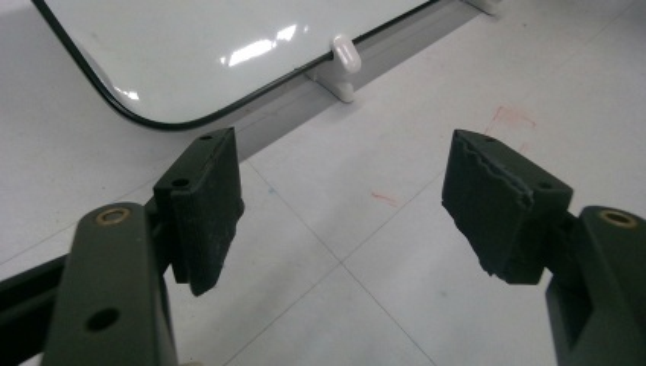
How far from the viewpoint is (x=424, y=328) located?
140 millimetres

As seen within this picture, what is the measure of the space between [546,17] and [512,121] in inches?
5.71

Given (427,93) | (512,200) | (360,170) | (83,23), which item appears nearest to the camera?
(512,200)

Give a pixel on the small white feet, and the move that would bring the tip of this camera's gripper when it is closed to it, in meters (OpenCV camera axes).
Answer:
(345, 54), offset (0.007, -0.066, 0.072)

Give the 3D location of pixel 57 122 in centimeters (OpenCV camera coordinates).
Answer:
(-14.6, -3.3, 18.0)

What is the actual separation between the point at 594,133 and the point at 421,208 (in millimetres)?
141

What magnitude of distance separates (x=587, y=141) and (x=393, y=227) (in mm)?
150

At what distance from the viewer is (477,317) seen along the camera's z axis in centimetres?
14.4

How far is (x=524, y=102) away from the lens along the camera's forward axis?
0.223 metres

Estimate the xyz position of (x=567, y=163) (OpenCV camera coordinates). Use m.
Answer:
(0.147, -0.012, 0.197)

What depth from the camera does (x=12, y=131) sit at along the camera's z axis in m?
0.174

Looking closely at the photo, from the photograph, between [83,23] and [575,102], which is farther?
[575,102]

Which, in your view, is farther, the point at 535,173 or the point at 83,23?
the point at 83,23

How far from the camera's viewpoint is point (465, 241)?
163 mm

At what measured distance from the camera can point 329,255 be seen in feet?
0.502

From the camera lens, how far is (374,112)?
0.205 m

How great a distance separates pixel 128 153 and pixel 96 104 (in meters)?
0.043

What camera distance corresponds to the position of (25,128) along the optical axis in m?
0.176
